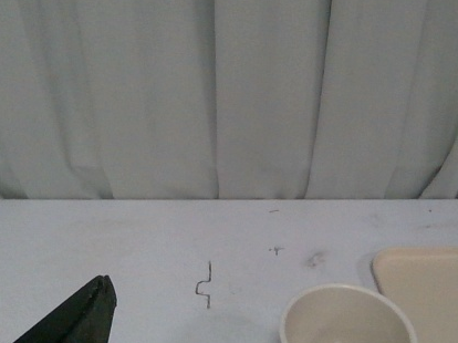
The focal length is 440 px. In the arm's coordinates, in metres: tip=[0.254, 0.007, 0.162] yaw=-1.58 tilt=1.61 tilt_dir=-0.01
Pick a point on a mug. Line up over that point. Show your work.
Mug: at (347, 340)
Where the gripper would land: below the image
Error right in the image: about 0.084 m
Error up in the image: about 0.192 m
Image right, in the arm's axes = (cos(yaw), sin(yaw)) = (cos(-1.58), sin(-1.58)) = (-0.009, -1.000)
Image up, in the arm's axes = (-sin(yaw), cos(yaw)) = (1.000, -0.009)
Move = error right * image right + error up * image up = 0.084 * (-0.009, -1.000) + 0.192 * (1.000, -0.009) = (0.191, -0.086) m
Target = tip + move = (0.254, 0.007) + (0.191, -0.086) = (0.445, -0.079) m
Distance to move = sqrt(0.191^2 + (-0.086)^2) = 0.209 m
Lined up before moving (within 0.02 m)? 0.209 >= 0.02, so no
